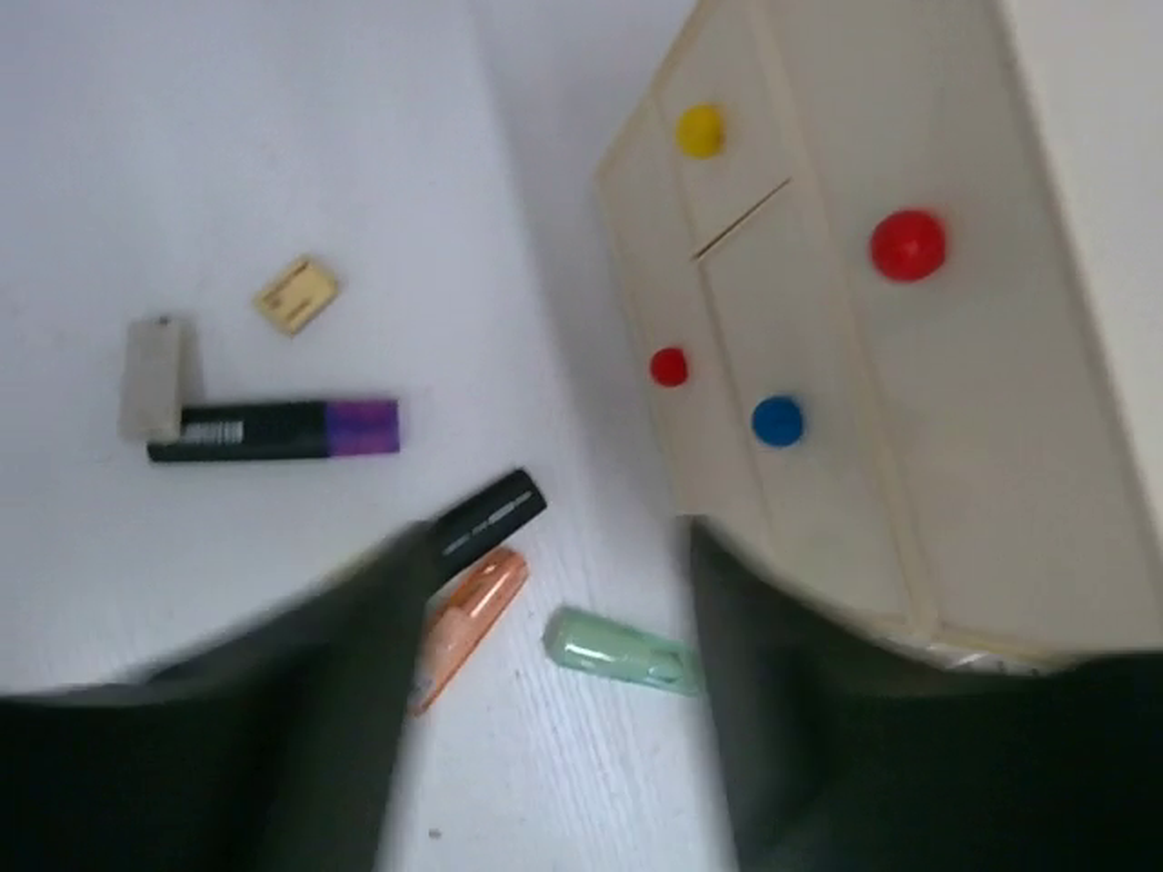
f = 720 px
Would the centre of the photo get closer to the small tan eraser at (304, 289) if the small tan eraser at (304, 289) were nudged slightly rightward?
Yes.
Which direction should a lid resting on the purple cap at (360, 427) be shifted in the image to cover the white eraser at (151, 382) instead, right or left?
Left.
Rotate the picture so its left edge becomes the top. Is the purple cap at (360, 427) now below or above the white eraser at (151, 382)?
Below.
